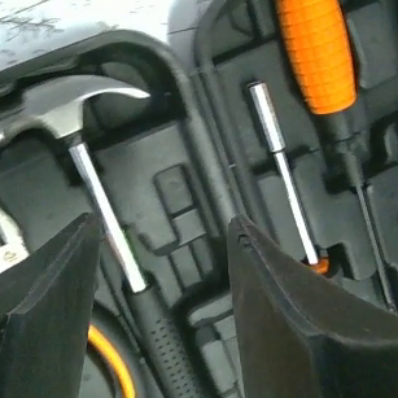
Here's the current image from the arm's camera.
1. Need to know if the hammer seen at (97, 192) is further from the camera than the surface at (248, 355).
Yes
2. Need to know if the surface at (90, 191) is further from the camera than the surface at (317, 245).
No
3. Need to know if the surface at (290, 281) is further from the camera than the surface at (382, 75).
No
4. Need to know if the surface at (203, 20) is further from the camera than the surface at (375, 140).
No
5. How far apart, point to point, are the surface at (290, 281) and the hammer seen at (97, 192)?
13.5 centimeters
